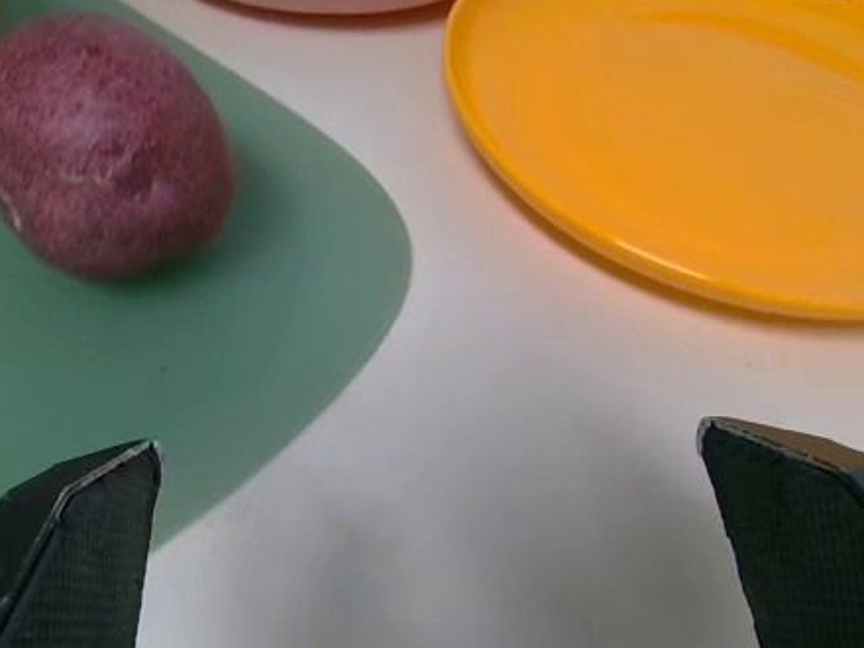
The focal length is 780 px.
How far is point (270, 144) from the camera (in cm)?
24.8
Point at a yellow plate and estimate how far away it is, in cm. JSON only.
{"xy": [717, 128], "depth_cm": 26.0}
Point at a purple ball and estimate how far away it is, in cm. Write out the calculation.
Pixel: (101, 140)
Edge pixels: (41, 16), (155, 268)
Span in pixels = sqrt((155 - 41)^2 + (268 - 16)^2) = 277 px
Actual span: about 6.1 cm
Distance = focal length * actual span / span in pixels = 780 * 6.1 / 277 = 17.2 cm
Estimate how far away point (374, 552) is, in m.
0.168
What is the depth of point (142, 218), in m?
0.170
